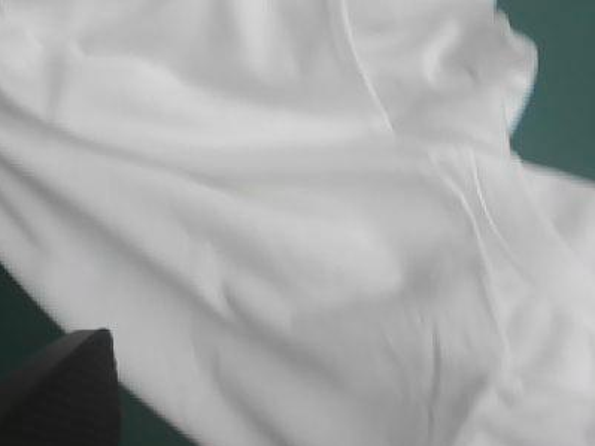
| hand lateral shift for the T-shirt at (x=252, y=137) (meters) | left by 0.045 |
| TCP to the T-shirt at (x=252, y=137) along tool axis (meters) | 0.196 |
